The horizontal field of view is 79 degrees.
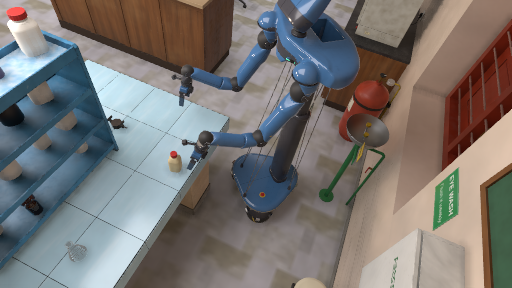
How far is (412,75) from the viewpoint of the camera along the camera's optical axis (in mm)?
2584

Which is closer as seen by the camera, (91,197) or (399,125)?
(91,197)

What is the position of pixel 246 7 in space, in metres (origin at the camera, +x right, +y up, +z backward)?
(-0.144, 2.076, -4.712)

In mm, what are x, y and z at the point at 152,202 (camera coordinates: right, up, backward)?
(-581, -328, -1739)

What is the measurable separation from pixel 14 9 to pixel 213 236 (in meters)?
1.943

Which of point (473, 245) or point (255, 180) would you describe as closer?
point (473, 245)

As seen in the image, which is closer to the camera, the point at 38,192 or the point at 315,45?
the point at 315,45

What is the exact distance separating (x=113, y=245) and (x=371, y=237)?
1473 millimetres

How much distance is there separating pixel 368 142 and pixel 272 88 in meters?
1.764

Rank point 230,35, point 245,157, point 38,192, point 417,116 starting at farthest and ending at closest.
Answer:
point 230,35 → point 245,157 → point 417,116 → point 38,192

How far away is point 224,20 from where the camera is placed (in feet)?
11.243

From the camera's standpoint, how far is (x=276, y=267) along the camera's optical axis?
244.5cm

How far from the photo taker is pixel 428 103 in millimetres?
2317

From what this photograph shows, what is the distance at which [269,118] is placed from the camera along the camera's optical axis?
1.620 m

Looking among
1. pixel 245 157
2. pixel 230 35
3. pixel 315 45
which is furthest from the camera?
pixel 230 35

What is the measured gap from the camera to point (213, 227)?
258.1 centimetres

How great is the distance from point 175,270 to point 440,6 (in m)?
3.040

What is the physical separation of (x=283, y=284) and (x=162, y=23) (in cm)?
274.1

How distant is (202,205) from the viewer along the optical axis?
8.816 ft

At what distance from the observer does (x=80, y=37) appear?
3839 mm

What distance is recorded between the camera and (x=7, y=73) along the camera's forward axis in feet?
3.978

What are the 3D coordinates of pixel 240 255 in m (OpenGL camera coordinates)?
(-0.123, -0.888, -2.468)

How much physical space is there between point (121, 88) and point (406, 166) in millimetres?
2004
